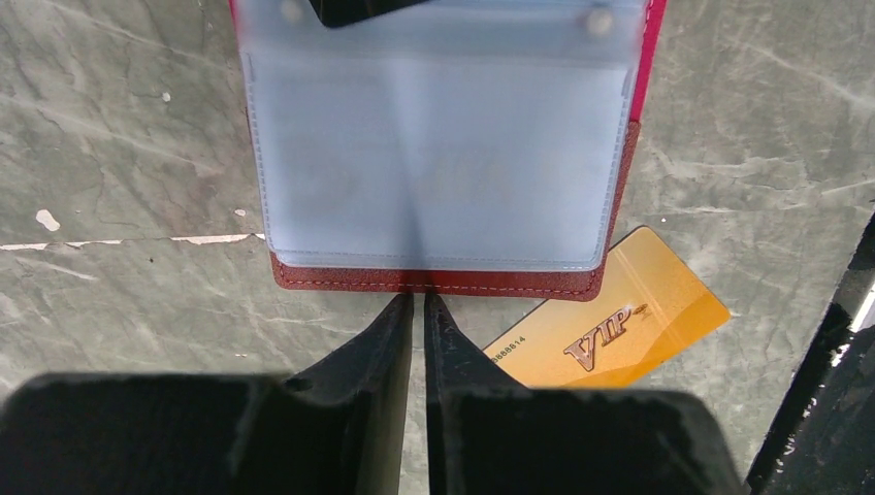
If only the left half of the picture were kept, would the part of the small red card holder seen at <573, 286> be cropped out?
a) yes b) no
a) yes
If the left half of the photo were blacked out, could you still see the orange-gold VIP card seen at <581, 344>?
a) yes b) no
a) yes
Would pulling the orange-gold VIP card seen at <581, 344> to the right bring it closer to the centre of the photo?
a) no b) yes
a) no
